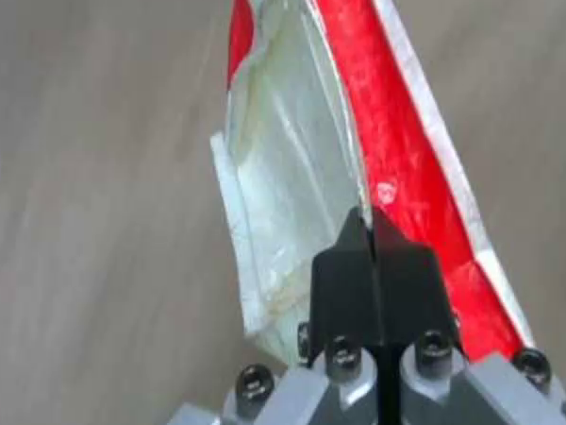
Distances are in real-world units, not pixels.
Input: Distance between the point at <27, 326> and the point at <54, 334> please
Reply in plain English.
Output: It's about 1.7 cm.
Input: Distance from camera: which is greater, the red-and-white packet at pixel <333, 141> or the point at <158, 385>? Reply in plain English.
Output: The farther one is the point at <158, 385>.
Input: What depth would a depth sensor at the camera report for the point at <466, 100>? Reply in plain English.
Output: 31.9 cm.
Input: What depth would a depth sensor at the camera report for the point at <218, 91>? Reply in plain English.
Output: Around 34.1 cm.
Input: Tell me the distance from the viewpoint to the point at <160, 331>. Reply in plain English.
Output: I'd say 27.0 cm.
